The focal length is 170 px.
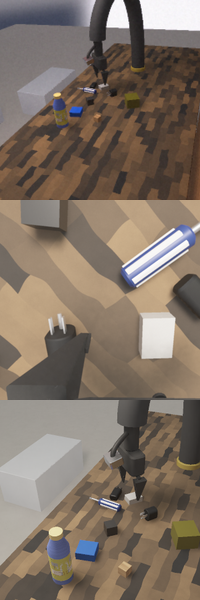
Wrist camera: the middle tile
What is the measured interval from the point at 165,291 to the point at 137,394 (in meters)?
0.138

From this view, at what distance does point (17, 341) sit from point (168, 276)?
18.7 centimetres

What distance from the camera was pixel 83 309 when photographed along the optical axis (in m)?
0.196

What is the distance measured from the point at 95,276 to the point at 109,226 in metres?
0.051

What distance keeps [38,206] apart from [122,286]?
0.105m

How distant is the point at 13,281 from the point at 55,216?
8.7 cm

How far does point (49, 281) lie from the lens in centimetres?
18.9

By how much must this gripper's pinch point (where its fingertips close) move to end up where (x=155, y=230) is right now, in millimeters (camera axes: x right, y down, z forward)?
(15, -100, 32)

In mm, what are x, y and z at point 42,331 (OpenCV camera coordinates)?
(-66, 36, 204)

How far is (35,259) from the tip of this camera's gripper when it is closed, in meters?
0.135

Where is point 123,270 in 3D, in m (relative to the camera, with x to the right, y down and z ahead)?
(0.023, -0.028, 0.165)

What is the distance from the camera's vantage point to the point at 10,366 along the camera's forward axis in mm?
217

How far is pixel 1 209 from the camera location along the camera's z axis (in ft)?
0.567

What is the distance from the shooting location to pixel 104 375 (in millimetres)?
217

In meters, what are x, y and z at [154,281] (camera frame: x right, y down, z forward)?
(0.059, -0.020, 0.185)

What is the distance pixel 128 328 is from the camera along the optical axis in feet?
0.657

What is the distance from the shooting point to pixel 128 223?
0.172 meters

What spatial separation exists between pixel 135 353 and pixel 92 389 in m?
0.073

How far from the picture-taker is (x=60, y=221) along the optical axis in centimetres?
14.8

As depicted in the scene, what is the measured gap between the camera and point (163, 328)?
0.179 metres
